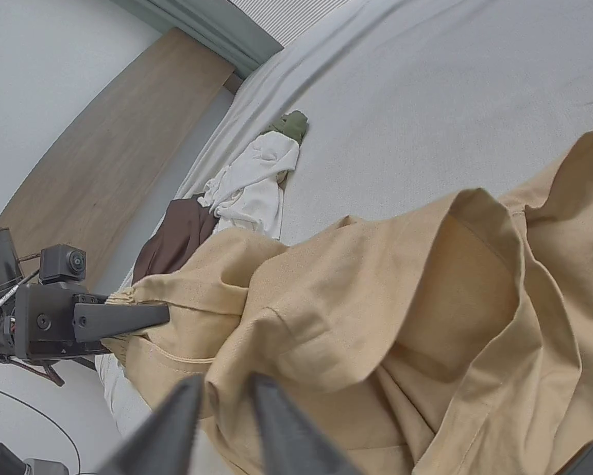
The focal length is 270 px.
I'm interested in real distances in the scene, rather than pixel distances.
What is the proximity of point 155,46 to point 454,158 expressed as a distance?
1.316m

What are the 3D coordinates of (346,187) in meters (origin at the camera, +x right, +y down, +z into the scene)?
(0.058, -0.056, 0.309)

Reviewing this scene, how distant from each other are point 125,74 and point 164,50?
0.256 meters

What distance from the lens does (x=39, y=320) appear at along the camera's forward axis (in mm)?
111

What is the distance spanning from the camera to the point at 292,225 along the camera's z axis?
0.343 meters

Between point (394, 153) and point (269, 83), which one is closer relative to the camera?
point (394, 153)

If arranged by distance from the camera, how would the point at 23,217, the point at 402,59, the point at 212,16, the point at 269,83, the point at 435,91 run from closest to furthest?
the point at 435,91
the point at 402,59
the point at 23,217
the point at 269,83
the point at 212,16

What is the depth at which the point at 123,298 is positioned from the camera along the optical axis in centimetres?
15.5

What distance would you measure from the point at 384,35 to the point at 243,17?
907 mm

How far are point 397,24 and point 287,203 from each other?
0.411 metres

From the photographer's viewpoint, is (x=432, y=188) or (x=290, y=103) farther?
(x=290, y=103)

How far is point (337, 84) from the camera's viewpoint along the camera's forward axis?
0.463 meters

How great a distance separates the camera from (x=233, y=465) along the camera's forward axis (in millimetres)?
176

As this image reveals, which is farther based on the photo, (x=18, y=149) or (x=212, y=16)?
(x=212, y=16)

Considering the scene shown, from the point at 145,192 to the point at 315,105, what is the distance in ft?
2.244

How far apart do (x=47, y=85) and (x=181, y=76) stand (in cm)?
58.4

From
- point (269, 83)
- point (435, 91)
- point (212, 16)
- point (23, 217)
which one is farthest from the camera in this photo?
point (212, 16)

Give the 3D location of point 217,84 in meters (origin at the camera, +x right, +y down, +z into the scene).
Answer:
(-0.347, -0.737, 1.133)

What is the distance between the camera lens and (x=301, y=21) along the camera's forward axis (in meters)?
1.048

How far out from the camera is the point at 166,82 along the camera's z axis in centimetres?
95.8

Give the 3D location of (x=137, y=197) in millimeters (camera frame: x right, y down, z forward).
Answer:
(-552, -145, 821)

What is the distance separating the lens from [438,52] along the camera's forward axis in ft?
1.007

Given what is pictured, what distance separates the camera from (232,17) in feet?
3.192
